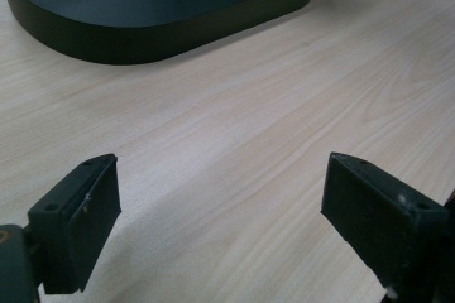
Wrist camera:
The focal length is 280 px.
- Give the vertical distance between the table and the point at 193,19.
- ~26 mm.
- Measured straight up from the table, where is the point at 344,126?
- ~0 mm.
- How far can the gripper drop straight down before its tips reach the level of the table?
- ~38 mm.
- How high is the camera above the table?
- ~137 mm.
